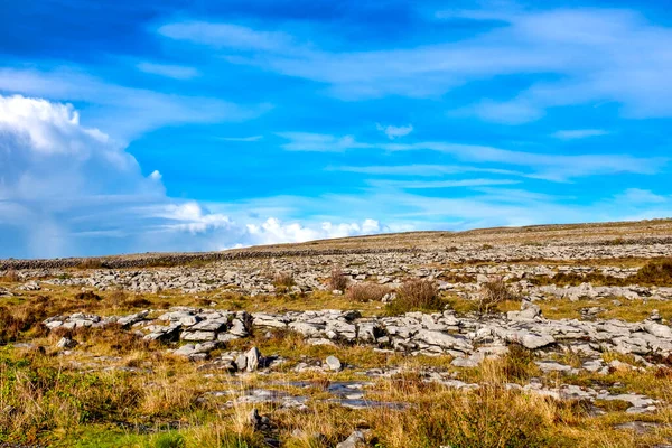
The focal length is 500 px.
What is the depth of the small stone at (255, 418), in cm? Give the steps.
Opposite edges: (254, 408), (255, 428)
Real span ≈ 31.3 cm
Span in the image = √((255 - 254)² + (428 - 408)²) = 20 px
Distance = focal length × real span / span in the image = 500 × 31.3 / 20 = 782.5 cm
